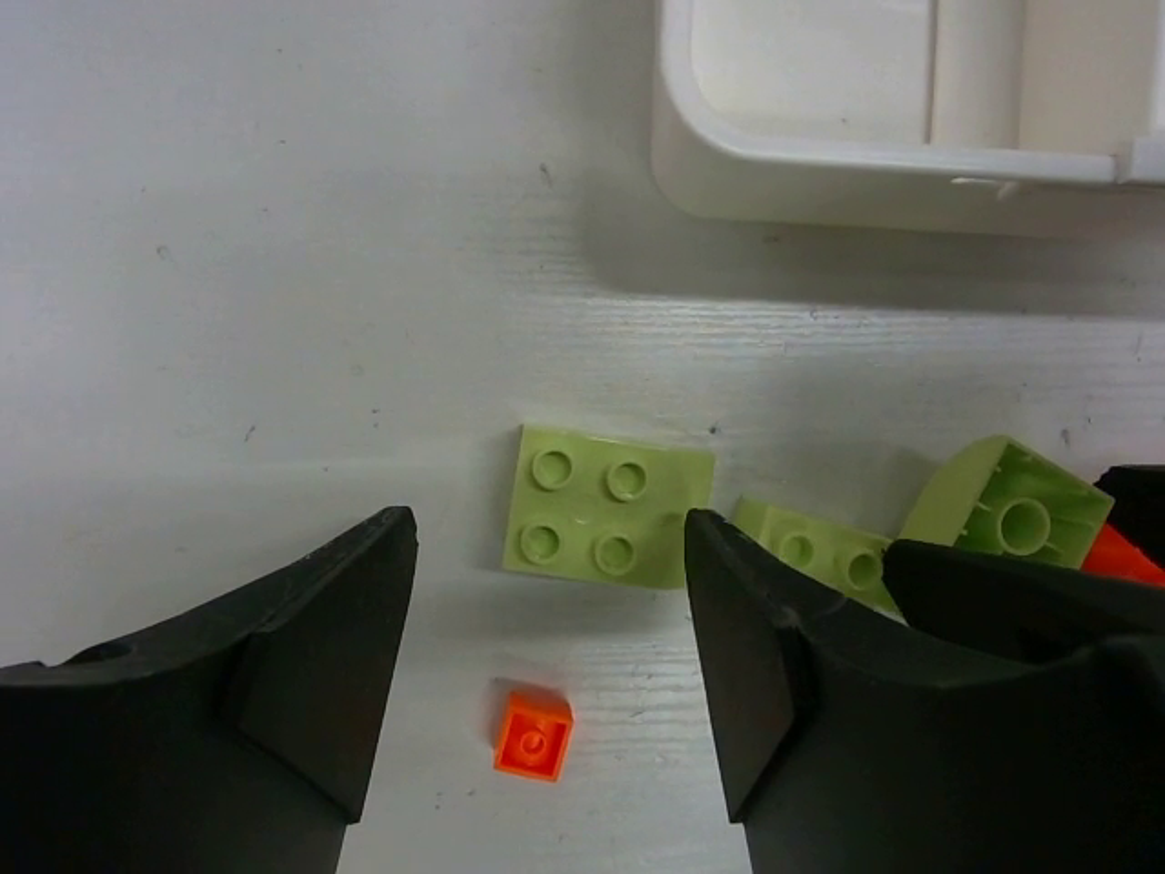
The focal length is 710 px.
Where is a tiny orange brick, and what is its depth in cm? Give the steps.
Pixel: (532, 731)
Edges: (524, 776), (545, 693)
Size in the image = √((545 - 524)² + (776 - 693)²) = 86 px
Physical size ≈ 1.9 cm
Depth = focal length × physical size / size in the image = 710 × 1.9 / 86 = 15.7 cm
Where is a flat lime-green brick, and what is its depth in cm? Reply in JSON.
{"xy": [605, 508], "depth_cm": 15.3}
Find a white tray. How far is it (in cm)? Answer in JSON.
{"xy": [874, 153], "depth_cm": 11.3}
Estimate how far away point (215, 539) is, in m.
0.165
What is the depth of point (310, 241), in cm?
16.3
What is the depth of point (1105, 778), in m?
0.037
